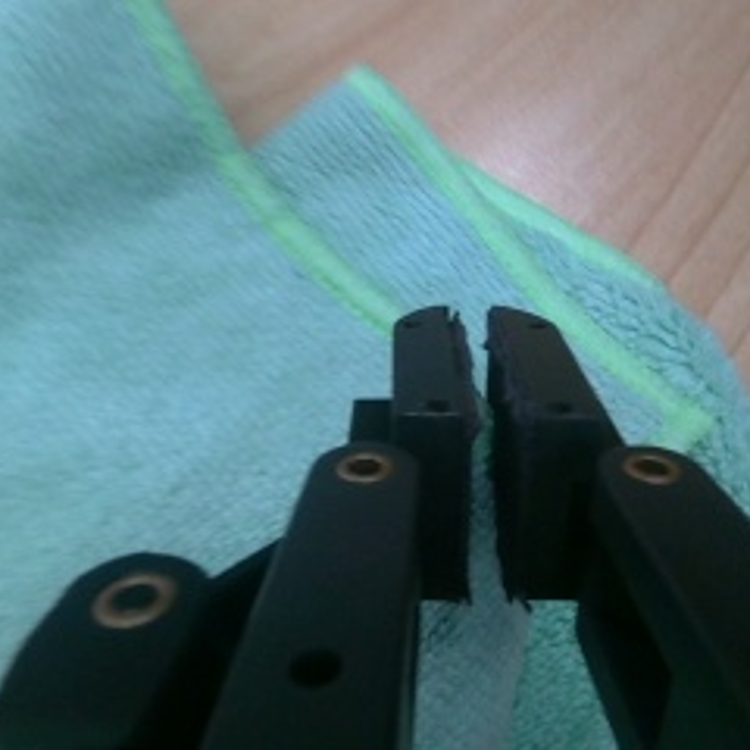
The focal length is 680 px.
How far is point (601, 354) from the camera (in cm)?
13.5
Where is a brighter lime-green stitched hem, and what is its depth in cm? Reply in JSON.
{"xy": [689, 423], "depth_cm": 12.9}
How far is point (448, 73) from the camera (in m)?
0.17
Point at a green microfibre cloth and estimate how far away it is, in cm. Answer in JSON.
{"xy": [101, 295], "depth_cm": 13.4}
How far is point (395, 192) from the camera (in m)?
0.15
